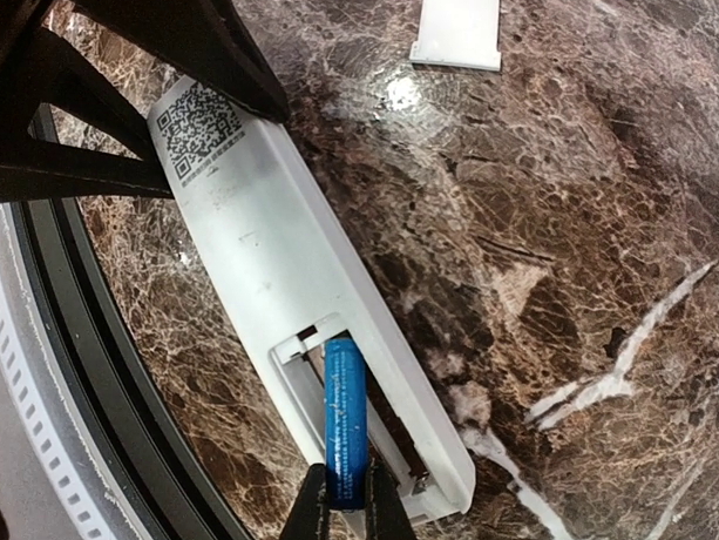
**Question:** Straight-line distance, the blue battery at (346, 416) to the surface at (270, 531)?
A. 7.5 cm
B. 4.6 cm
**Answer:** A

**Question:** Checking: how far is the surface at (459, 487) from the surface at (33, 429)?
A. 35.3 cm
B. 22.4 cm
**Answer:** B

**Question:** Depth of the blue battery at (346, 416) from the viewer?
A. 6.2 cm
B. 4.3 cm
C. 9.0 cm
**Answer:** C

